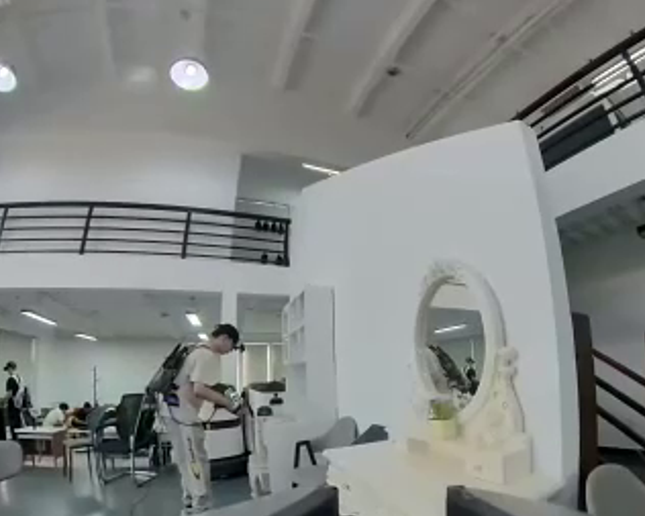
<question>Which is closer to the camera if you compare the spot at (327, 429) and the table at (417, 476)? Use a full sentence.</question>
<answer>The spot at (327, 429) and the table at (417, 476) differ in depth, and the closer of them is the table at (417, 476).</answer>
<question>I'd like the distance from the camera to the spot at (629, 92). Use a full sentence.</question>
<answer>The spot at (629, 92) lies at roughly 182 cm from the camera.</answer>
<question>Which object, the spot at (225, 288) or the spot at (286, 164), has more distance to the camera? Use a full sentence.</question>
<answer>Comparing the spot at (225, 288) with the spot at (286, 164), the object at greater depth is the spot at (286, 164).</answer>
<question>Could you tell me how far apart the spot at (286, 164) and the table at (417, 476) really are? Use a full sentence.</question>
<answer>The actual distance between the spot at (286, 164) and the table at (417, 476) is close to 558 cm.</answer>
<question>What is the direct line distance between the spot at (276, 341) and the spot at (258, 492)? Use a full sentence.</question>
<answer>The distance from the spot at (276, 341) to the spot at (258, 492) is 297 cm.</answer>
